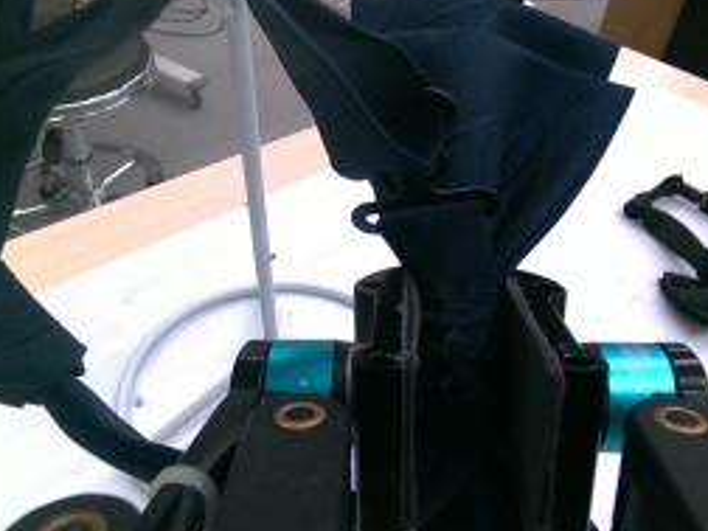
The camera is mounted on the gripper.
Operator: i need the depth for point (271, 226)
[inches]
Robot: Estimated at 14.6 inches.
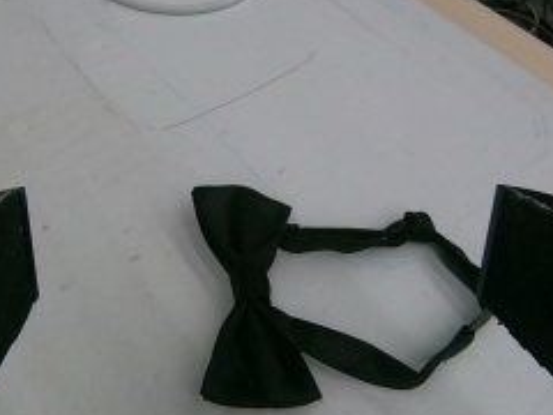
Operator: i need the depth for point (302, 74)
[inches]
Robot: Estimated at 12.2 inches.
